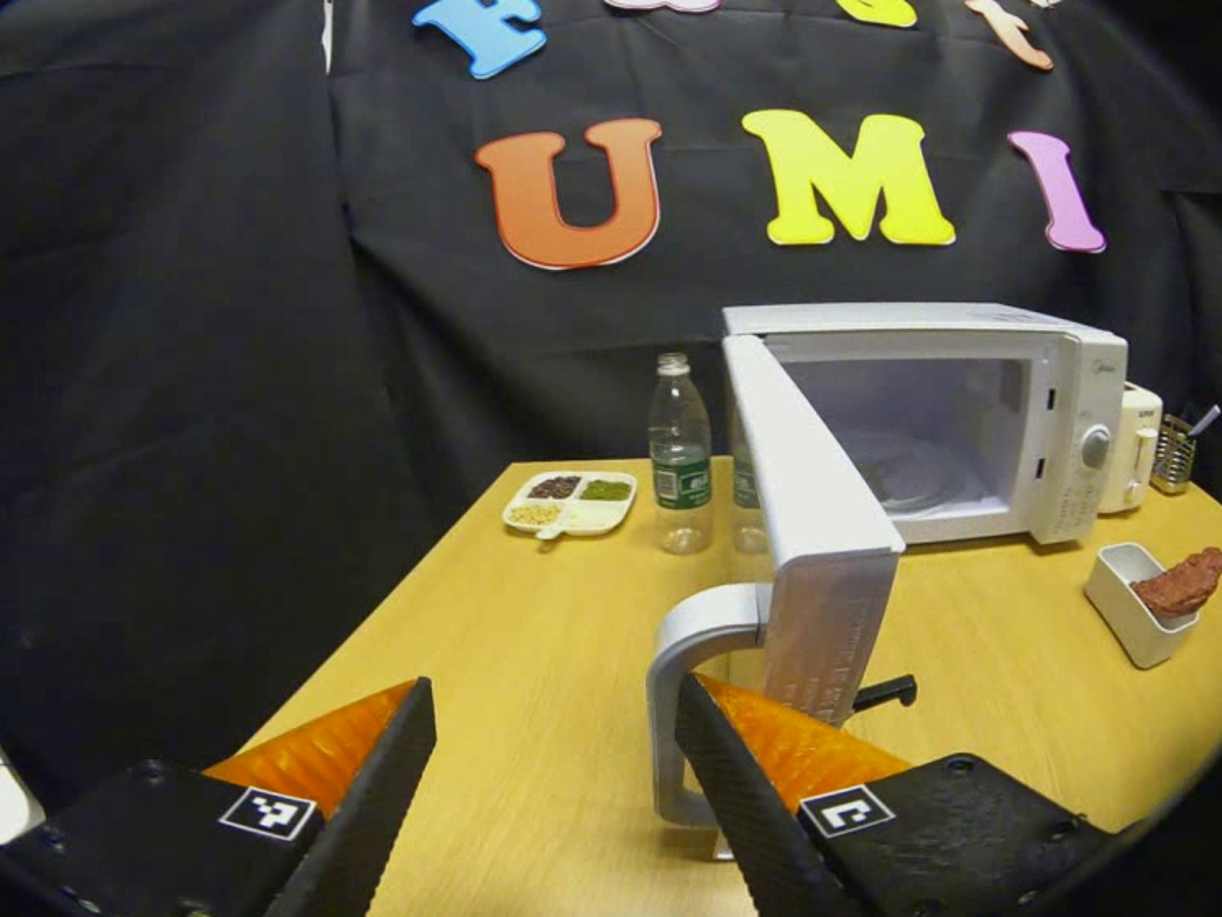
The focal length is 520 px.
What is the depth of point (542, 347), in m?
0.795
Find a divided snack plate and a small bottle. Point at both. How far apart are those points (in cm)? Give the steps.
Divided snack plate: pixel (567, 515), depth: about 59.6 cm
Small bottle: pixel (677, 424), depth: about 46.9 cm
Gap in the image plane: about 14.7 cm
Depth gap = 59.6 - 46.9 = 12.7 cm
Distance = sqrt(gap in the image plane^2 + depth gap^2) = sqrt(14.7^2 + 12.7^2) = 19.4 cm
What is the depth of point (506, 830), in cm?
23.1
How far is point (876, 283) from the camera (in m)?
0.678
